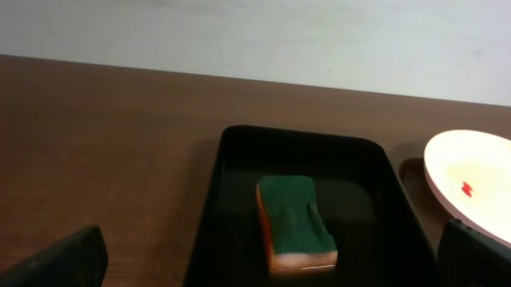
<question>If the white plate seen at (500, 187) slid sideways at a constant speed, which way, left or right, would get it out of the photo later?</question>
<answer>left</answer>
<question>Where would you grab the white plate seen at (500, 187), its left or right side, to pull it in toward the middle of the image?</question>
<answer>left</answer>
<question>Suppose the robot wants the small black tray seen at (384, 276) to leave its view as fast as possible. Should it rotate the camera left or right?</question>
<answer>left</answer>
